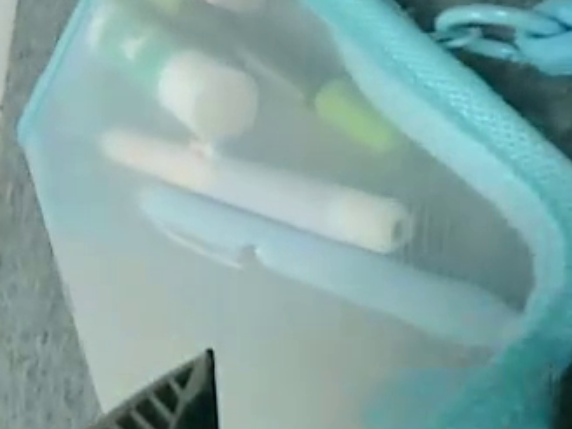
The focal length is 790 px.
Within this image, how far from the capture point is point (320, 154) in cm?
19.4

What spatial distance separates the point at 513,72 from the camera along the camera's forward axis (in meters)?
0.144

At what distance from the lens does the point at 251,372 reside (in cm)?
20.2

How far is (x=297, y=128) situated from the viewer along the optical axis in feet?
0.672

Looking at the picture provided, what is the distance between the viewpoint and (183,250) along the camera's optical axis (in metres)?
0.244

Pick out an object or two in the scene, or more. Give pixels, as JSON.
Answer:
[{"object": "woven zip band", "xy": [558, 224]}]

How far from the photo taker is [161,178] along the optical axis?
0.869 ft

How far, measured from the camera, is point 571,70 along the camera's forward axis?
0.432 feet

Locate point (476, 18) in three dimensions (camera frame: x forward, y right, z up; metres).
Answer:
(0.148, 0.035, 0.036)

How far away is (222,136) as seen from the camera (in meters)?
0.236
